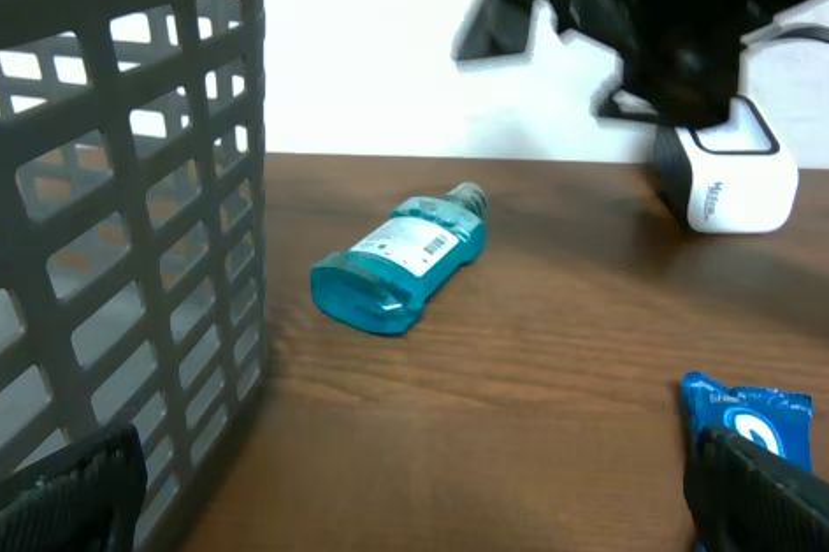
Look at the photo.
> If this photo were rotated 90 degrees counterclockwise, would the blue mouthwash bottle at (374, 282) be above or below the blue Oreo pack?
below
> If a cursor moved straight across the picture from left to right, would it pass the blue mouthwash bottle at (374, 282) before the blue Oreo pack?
yes
